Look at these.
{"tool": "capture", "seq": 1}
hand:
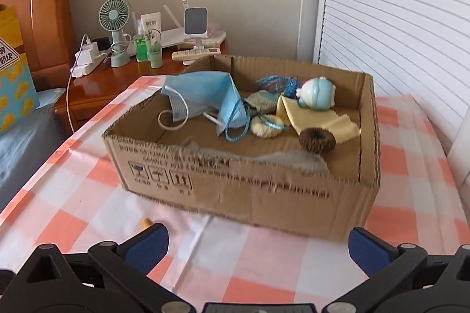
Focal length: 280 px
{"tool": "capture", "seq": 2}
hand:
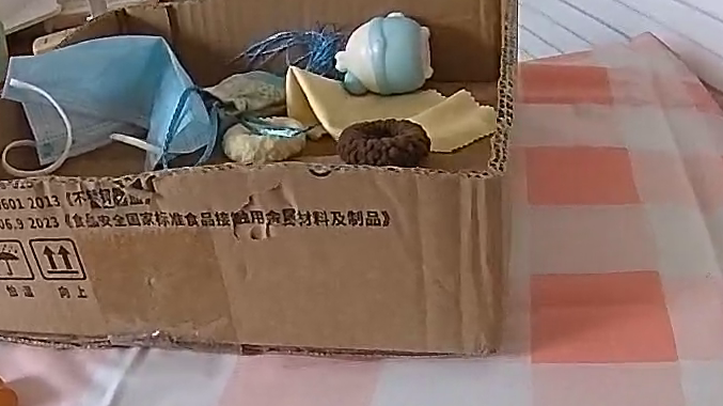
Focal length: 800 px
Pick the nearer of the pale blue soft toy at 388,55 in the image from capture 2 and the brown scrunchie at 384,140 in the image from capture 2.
The brown scrunchie is closer.

